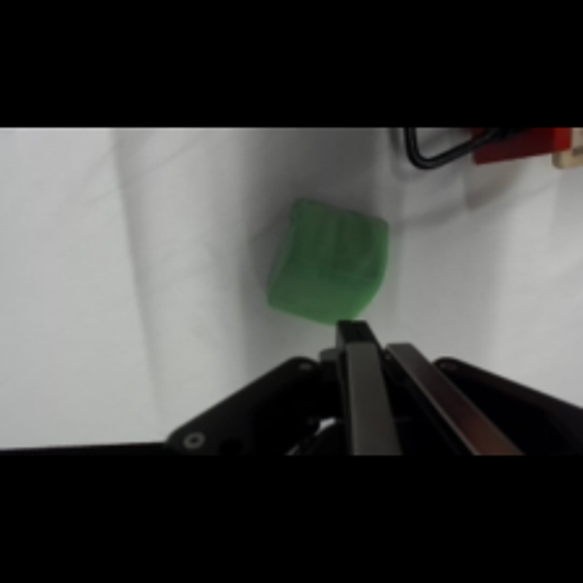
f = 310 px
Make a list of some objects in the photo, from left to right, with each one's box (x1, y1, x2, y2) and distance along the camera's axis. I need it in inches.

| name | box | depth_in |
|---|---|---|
| green cube | [268, 200, 388, 325] | 9.7 |
| red block | [474, 128, 573, 164] | 7.5 |

